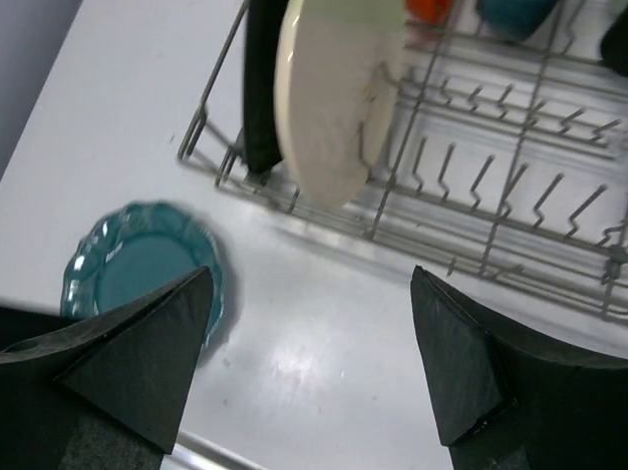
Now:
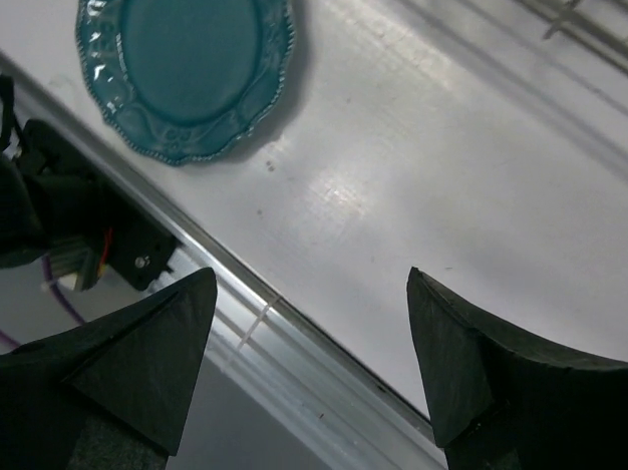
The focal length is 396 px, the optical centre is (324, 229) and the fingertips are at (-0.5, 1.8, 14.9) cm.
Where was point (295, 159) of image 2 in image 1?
[243, 352]
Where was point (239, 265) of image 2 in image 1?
[219, 455]
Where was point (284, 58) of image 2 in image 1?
[221, 286]
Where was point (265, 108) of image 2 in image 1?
[215, 322]
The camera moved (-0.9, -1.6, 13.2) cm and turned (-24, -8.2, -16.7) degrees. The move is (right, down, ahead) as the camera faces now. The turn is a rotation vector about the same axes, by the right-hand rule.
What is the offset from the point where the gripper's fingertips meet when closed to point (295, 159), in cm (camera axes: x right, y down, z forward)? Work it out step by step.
In image 1: (243, 352)
Lens distortion: small
With the camera's turn undone = (243, 352) rotated by (24, 8.2, 16.7) degrees = (296, 165)
Parallax in y = 165 - 159 = 6 px, too small to triangulate
Depth: about 32.0 cm
Right of the camera = (x - centre x) * depth / focal length = (295 - 324) * 32.0 / 396 = -2.3 cm
Down from the camera = (y - centre y) * depth / focal length = (159 - 229) * 32.0 / 396 = -5.7 cm
From the fingertips = (right, down, depth) - fingertips = (-2.3, -5.7, 32.0) - (-0.5, 1.8, 14.9) = (-1.8, -7.5, 17.1) cm
Between the fingers? no
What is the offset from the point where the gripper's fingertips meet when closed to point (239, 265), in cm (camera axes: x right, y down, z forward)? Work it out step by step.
In image 1: (219, 455)
Lens distortion: small, but the shift is too small to rely on once the turn is undone
Depth: about 35.4 cm
Right of the camera = (x - centre x) * depth / focal length = (239 - 324) * 35.4 / 396 = -7.6 cm
Down from the camera = (y - centre y) * depth / focal length = (265 - 229) * 35.4 / 396 = 3.2 cm
From the fingertips = (right, down, depth) - fingertips = (-7.6, 3.2, 35.4) - (-0.5, 1.8, 14.9) = (-7.1, 1.4, 20.5) cm
Between the fingers? no
